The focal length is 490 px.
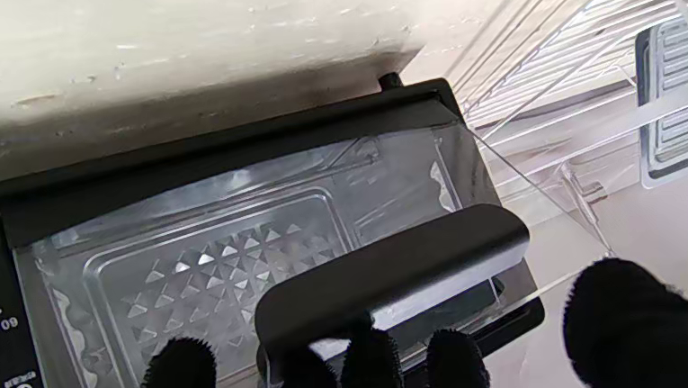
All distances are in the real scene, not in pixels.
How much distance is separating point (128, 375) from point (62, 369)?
1.06 inches

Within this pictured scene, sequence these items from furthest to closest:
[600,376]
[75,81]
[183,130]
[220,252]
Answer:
[183,130] → [220,252] → [75,81] → [600,376]

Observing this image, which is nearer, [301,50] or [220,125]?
[301,50]

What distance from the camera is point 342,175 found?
294 mm

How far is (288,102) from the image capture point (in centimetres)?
33.2

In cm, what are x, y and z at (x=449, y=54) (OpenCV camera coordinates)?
(7.7, -10.0, 36.0)

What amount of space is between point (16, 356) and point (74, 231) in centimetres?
5.9

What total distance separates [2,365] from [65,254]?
52 millimetres

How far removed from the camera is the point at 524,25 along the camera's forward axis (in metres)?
0.36

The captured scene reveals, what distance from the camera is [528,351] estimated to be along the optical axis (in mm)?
649

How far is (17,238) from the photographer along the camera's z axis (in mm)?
227

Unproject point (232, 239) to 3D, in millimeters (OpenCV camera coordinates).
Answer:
(-58, 24, 264)

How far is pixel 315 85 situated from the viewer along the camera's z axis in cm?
32.2

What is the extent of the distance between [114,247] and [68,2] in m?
0.12

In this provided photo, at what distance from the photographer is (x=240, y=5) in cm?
20.8

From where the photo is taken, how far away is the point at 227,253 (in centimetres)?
26.1

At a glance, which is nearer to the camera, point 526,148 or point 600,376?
point 600,376

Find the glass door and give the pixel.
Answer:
(201, 255)
